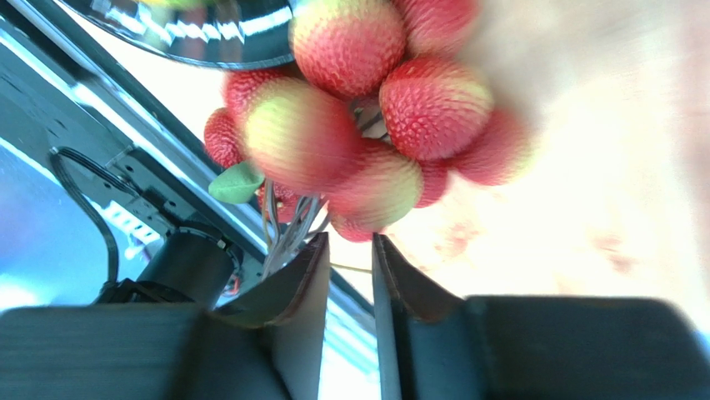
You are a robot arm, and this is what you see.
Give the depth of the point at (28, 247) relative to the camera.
approximately 40.9 cm
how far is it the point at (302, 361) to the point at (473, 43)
approximately 15.8 cm
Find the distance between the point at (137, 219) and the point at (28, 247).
approximately 20.3 cm
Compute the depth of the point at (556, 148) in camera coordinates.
approximately 19.4 cm
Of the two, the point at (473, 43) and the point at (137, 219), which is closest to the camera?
the point at (473, 43)
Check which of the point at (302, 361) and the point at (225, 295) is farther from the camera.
the point at (225, 295)
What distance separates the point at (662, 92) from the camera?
approximately 16.3 cm
